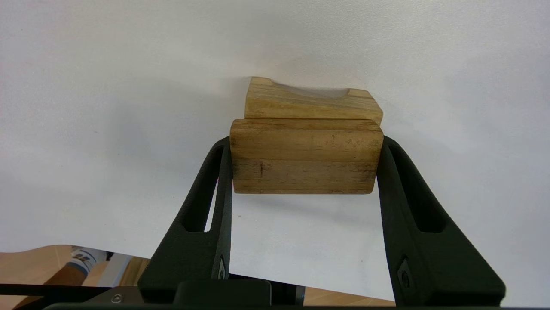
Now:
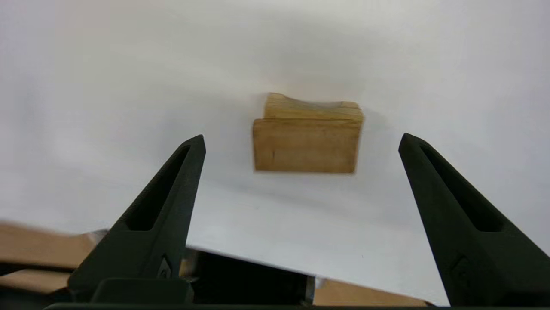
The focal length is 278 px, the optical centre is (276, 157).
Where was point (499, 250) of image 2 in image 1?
on the gripper
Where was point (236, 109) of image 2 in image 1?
[208, 98]
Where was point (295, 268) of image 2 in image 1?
[286, 281]
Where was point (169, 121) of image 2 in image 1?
[118, 114]
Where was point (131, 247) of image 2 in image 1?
on the gripper
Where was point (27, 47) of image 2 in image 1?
out of view
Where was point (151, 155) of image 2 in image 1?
[99, 159]
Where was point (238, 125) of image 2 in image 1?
[211, 119]
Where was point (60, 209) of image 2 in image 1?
out of view
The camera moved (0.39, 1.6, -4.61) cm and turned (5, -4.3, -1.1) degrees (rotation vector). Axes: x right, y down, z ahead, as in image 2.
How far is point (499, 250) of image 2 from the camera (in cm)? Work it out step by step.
Same point in image 1: it moves with the camera, so can't triangulate
Depth ≈ 7.3 cm
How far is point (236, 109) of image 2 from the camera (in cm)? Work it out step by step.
Same point in image 1: (208, 98)
Lens distortion: small
With the camera's turn undone = (208, 98) rotated by (-5, 4.3, 1.1) degrees = (231, 123)
Shift in y = 123 − 109 = 14 px
Pixels from centre = 123 − 157 = -34 px
Depth = (focal length × move down − pixels from centre × move ahead) / shift = (278 × 1.6 − (-34) × (-4.61)) / 14 = (444.8 − 156.74) / 14 = 288.06 / 14 = 20.6 cm
